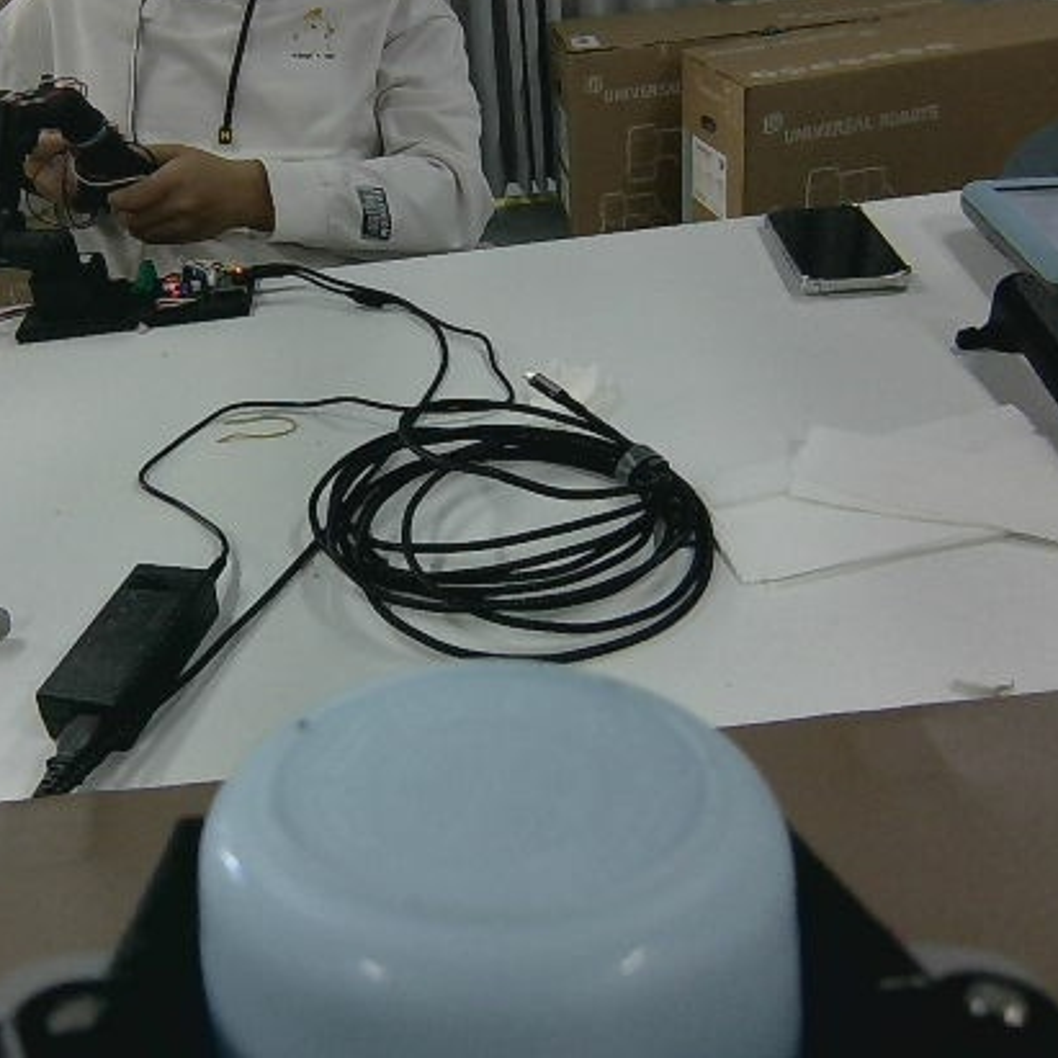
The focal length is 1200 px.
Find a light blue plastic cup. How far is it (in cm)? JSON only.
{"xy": [480, 858], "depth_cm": 11.4}
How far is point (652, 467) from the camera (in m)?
0.690
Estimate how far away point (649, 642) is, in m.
0.589
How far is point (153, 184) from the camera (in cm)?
116.5
